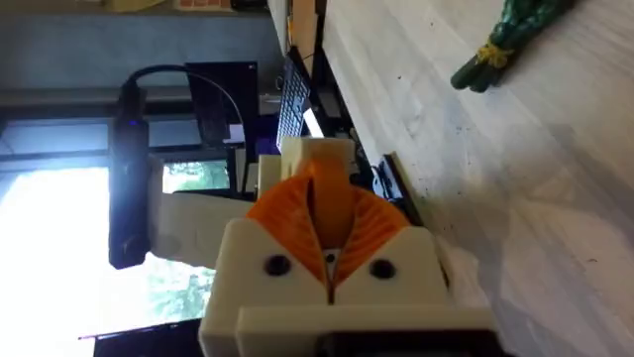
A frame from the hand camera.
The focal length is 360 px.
Looking through the camera, the green vegetable at (505,42) is about 26 cm away.
Looking through the camera, pixel (62,244) is about 194 cm away.
Looking through the camera, pixel (82,142) is about 205 cm away.
